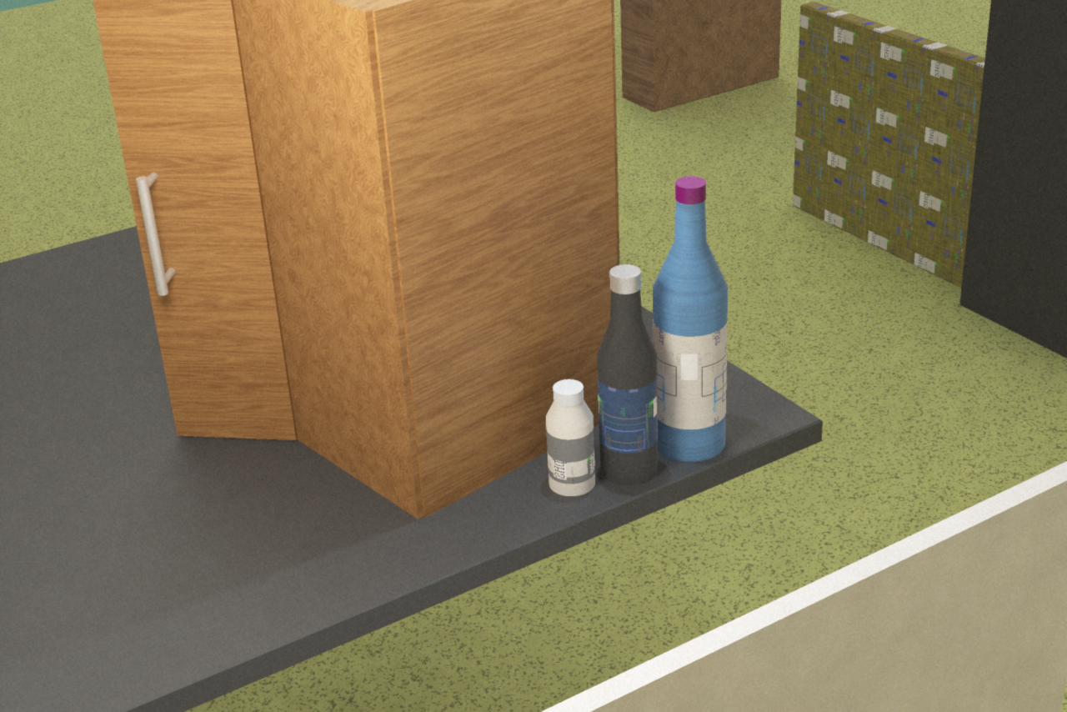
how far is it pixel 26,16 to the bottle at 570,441 4.62 metres
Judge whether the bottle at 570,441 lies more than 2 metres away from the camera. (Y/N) N
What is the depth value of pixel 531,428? 1.59 metres
